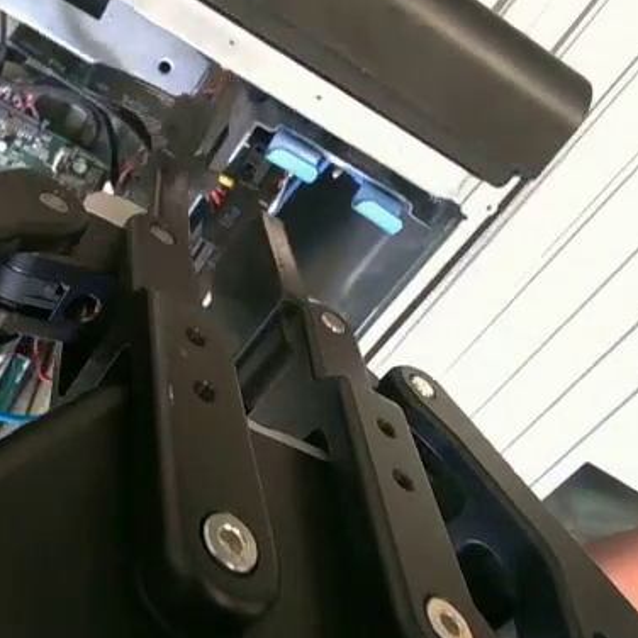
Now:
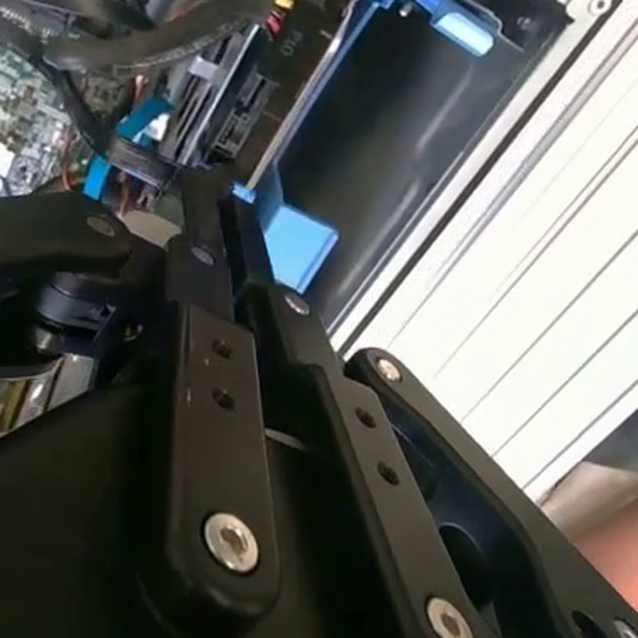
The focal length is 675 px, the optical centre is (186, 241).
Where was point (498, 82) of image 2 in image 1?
[411, 244]
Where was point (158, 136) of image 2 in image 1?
hidden
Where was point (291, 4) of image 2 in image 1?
[231, 183]
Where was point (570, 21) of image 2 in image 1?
[465, 217]
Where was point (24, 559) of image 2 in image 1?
on the gripper
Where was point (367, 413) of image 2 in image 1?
on the gripper
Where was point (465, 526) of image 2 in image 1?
on the gripper
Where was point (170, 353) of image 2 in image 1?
on the gripper
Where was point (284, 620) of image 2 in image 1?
on the gripper
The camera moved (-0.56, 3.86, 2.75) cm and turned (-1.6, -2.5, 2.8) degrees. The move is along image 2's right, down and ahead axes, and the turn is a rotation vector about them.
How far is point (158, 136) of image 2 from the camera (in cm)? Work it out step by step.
Match in image 1: hidden, so can't triangulate
Depth by eye: about 24.8 cm
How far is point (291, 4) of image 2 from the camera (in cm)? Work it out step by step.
Match in image 1: (231, 183)
Lens distortion: small
Corrected for the turn = (231, 183) rotated by (1.6, 2.5, -2.8) degrees = (257, 161)
Shift in y = 161 - 4 = 157 px
Pixels from centre = 161 - 241 = -80 px
Depth = (focal length * move down - pixels from centre * move ahead) / shift = (675 * 3.86 - (-80) * 2.75) / 157 = (2605.5 - (-220)) / 157 = 2825.5 / 157 = 18.0 cm
